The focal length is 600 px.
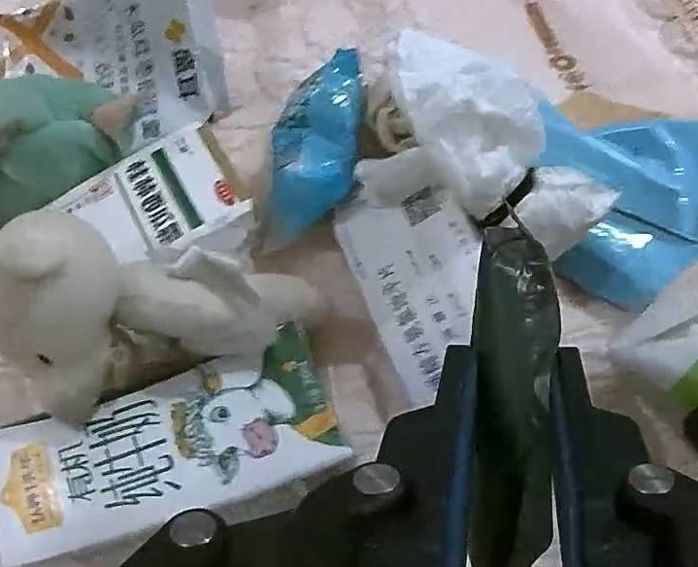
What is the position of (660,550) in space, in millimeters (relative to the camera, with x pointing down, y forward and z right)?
(36, 64, 38)

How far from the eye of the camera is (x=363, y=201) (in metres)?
0.222

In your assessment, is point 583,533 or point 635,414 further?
point 635,414

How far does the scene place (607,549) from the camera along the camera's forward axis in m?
0.067

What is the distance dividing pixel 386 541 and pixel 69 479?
4.93 inches

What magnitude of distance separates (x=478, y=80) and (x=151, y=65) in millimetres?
163

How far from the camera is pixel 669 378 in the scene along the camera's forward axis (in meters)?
0.173

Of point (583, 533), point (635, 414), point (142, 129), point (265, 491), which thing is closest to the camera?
point (583, 533)

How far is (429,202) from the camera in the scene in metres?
0.209

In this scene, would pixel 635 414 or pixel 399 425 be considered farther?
pixel 635 414

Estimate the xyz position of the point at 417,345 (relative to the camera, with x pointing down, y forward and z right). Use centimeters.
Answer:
(2.0, 19.5, 2.2)

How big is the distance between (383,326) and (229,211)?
0.070 m

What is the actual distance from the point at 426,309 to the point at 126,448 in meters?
0.107

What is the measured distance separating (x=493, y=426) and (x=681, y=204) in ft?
0.475

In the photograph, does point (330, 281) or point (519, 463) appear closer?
point (519, 463)

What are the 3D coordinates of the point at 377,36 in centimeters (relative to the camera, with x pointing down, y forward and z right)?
(-12.3, 28.3, 1.0)

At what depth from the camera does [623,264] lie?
202 millimetres

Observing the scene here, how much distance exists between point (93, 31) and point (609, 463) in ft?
0.905

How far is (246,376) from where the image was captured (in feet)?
0.577

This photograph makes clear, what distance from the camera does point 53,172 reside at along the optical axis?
212 mm

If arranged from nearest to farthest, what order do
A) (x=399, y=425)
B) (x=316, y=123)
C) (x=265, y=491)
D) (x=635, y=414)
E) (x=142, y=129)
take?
1. (x=399, y=425)
2. (x=265, y=491)
3. (x=635, y=414)
4. (x=316, y=123)
5. (x=142, y=129)

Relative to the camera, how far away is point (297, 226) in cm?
22.8

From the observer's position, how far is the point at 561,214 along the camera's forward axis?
0.188 m
